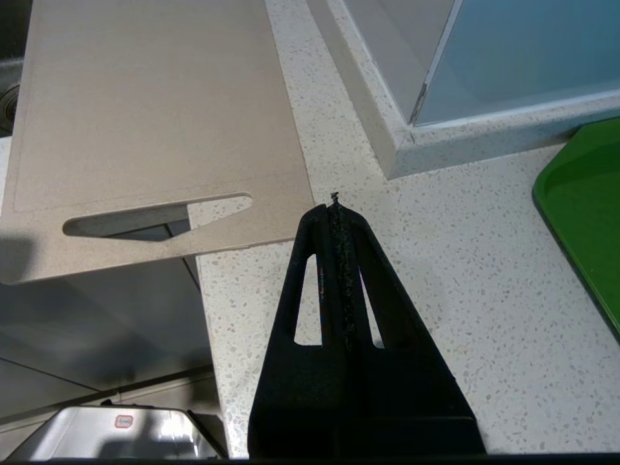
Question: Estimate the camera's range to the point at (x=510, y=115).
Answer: 359 millimetres.

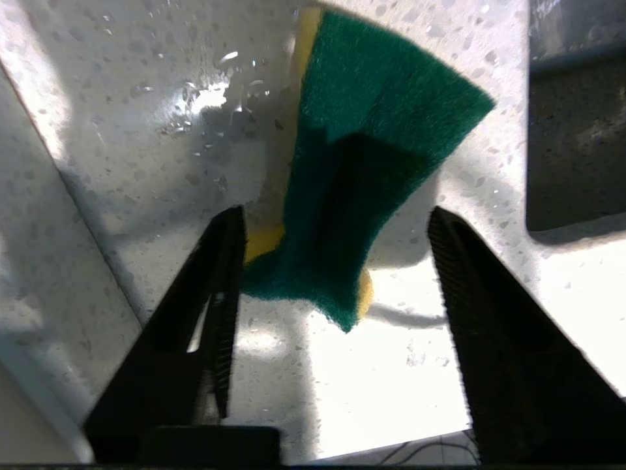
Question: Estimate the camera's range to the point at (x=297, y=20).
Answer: 123 millimetres.

